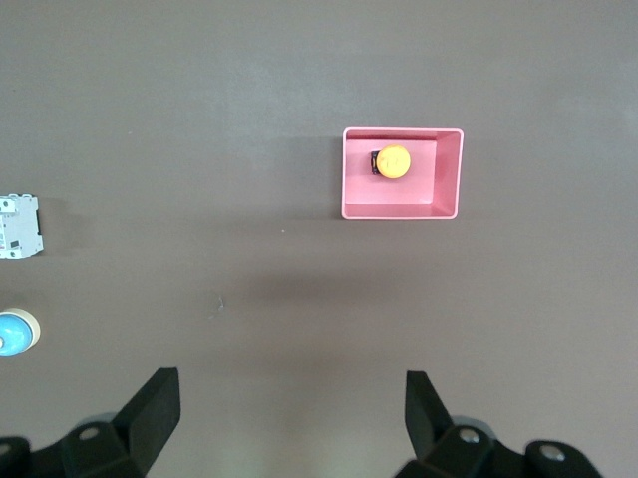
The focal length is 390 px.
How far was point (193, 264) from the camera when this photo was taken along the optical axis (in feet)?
1.789

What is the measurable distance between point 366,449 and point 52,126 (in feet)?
2.168

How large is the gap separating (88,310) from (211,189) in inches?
10.00

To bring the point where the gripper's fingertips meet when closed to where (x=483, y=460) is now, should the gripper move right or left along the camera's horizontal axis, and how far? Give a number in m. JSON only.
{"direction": "right", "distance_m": 0.052}

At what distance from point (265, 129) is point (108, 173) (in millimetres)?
219

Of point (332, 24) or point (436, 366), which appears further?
point (436, 366)

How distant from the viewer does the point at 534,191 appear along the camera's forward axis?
55.0 centimetres

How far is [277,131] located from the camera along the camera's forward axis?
0.514 meters

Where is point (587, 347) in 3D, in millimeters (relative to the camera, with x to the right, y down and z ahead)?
(424, 170, 609)

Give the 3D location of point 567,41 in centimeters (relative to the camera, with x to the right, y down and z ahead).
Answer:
(32.7, -26.5, 50.8)

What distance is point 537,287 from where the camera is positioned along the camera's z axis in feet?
1.909

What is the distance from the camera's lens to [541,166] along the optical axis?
0.543m

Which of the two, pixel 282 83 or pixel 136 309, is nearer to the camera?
pixel 282 83

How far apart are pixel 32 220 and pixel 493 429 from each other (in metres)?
0.762

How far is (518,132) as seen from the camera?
20.90 inches

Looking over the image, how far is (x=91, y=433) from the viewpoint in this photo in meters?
0.106

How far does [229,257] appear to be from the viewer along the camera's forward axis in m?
0.546

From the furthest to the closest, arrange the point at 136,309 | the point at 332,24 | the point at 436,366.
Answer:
the point at 436,366 → the point at 136,309 → the point at 332,24

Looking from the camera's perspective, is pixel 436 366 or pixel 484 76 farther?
pixel 436 366

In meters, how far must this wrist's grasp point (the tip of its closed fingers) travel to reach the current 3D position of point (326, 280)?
0.398

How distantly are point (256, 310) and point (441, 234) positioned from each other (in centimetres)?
29.0

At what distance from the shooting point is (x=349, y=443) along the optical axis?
2.043ft

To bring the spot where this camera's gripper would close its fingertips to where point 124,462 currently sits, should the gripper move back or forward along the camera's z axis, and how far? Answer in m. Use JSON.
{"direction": "back", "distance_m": 0.072}

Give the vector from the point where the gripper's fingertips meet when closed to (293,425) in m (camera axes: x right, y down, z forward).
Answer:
(-0.034, 0.235, 0.446)

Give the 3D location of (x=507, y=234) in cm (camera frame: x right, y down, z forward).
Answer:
(27.2, -0.9, 56.1)

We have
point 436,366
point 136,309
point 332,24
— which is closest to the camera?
point 332,24

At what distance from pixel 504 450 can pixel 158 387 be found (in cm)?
11.1
